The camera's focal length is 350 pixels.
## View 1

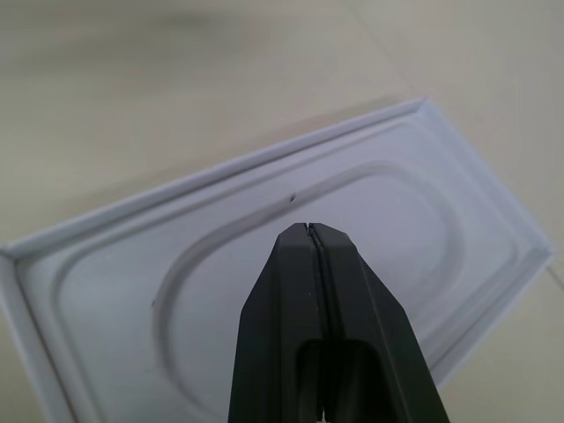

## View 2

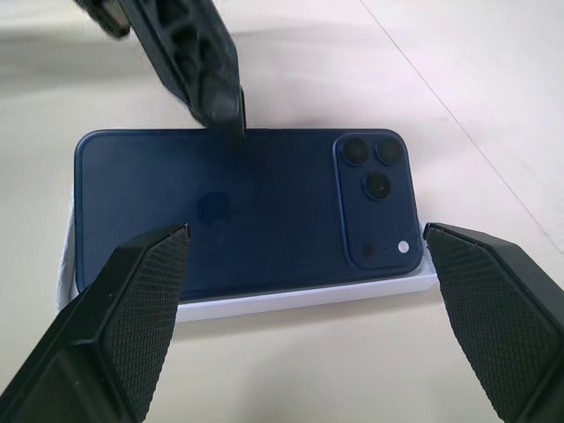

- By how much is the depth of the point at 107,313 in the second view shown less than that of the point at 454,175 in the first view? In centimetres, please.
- 10.3 centimetres
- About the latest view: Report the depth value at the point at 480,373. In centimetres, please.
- 7.4 centimetres
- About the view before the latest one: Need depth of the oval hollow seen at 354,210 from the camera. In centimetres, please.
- 14.1 centimetres
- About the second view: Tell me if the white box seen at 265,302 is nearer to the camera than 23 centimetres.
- Yes
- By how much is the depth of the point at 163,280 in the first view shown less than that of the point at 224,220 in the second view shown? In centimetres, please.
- 4.1 centimetres
